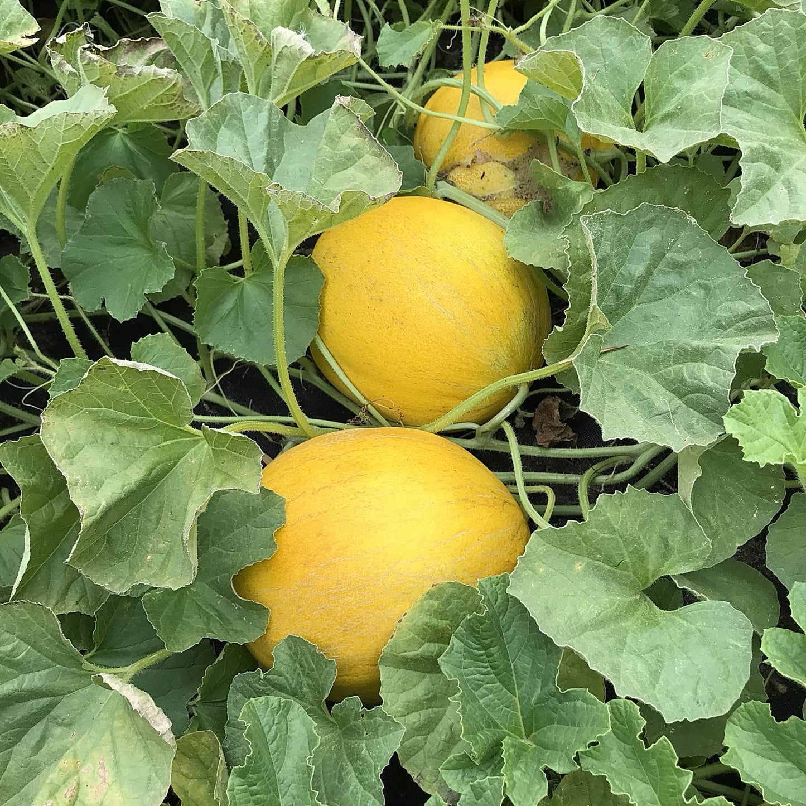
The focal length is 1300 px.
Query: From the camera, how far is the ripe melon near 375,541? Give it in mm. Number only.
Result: 892
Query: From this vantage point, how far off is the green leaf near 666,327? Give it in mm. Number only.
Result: 872
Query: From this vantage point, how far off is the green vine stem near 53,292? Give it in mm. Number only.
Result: 937
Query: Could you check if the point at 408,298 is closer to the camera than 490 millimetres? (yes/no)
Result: No.
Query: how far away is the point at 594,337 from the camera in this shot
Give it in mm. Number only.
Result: 862
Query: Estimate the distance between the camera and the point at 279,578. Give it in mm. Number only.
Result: 909
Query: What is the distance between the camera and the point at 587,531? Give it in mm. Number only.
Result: 847
